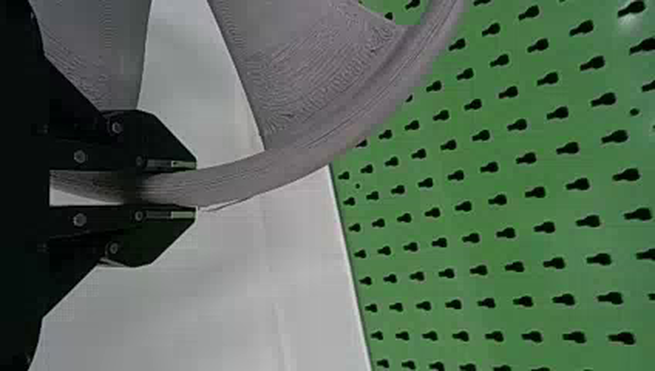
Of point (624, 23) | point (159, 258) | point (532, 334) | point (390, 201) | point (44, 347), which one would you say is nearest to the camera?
point (44, 347)

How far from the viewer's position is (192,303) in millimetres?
359

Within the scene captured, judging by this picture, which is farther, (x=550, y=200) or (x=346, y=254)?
(x=346, y=254)

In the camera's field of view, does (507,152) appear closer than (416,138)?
Yes

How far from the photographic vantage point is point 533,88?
464 millimetres

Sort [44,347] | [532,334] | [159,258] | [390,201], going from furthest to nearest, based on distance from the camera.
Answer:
[390,201] > [532,334] > [159,258] > [44,347]

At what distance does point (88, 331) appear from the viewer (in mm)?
278

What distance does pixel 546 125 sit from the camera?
45.6 centimetres

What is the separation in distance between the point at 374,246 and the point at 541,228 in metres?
0.262

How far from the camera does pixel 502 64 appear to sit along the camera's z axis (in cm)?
49.2

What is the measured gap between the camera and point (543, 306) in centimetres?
45.8

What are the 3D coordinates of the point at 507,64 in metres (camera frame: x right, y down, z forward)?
(0.261, -0.182, 0.484)

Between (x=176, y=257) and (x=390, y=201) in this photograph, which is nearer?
(x=176, y=257)

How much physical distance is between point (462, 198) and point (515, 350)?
0.757 ft

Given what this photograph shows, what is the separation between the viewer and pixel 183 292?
35.4 centimetres

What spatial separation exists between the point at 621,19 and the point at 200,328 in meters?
0.623

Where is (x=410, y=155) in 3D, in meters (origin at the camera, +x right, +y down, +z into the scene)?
(0.137, -0.056, 0.566)

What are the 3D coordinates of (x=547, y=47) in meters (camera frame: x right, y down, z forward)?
(0.302, -0.196, 0.456)

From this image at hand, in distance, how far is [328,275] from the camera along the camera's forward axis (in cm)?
56.8

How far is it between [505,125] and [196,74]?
1.439ft

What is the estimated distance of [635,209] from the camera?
403 mm

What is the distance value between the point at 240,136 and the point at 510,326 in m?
0.478

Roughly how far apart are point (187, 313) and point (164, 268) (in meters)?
0.054
